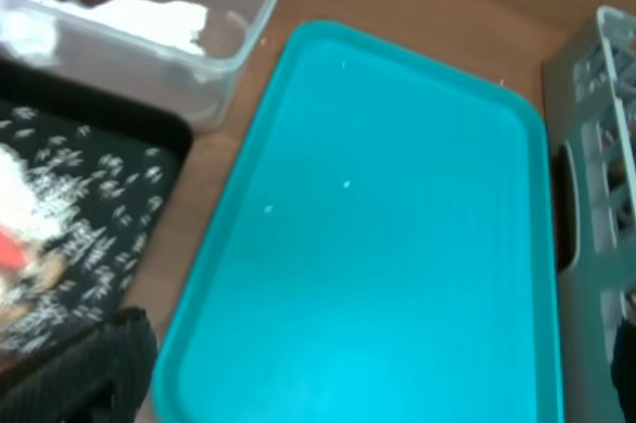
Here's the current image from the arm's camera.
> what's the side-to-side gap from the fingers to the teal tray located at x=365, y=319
1.5 centimeters left
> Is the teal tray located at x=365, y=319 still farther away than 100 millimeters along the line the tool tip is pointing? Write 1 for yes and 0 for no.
1
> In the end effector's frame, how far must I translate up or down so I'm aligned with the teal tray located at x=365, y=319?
20.3 centimeters down
